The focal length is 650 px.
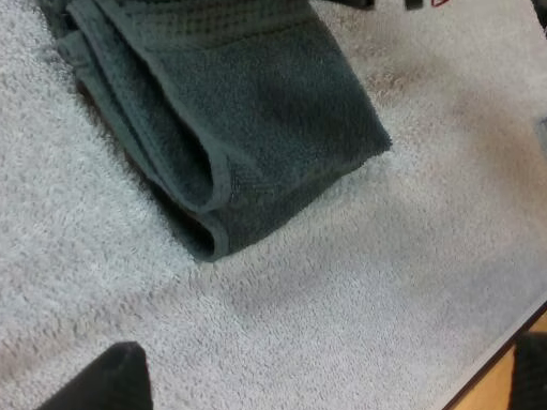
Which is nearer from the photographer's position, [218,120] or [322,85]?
[218,120]

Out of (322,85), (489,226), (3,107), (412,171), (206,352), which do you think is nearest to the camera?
(3,107)

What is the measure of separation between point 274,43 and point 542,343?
0.28 m

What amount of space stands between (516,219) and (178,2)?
0.31 meters

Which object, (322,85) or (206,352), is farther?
(322,85)

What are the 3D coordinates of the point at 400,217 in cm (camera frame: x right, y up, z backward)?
(8.0, -0.8, -40.7)

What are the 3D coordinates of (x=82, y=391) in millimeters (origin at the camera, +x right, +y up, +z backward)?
(-24, -23, -83)

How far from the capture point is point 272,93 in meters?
0.33

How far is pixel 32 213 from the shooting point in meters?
0.27

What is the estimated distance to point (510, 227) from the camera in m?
0.48

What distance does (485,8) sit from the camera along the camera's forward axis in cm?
54.4

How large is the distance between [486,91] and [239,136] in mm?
280

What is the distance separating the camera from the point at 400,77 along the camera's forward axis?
44.5 centimetres

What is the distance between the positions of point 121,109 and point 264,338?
128 mm

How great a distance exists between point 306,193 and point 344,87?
0.07 metres

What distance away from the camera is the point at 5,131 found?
0.883ft

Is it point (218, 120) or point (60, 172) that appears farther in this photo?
point (218, 120)

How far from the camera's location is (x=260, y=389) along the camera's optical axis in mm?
312

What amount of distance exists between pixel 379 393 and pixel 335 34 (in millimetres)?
220

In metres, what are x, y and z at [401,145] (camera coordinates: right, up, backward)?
(0.085, 0.040, -0.427)

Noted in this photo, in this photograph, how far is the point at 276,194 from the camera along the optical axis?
309 mm

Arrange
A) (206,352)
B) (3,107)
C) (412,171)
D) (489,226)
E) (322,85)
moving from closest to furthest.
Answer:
1. (3,107)
2. (206,352)
3. (322,85)
4. (412,171)
5. (489,226)

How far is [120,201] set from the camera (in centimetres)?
29.1
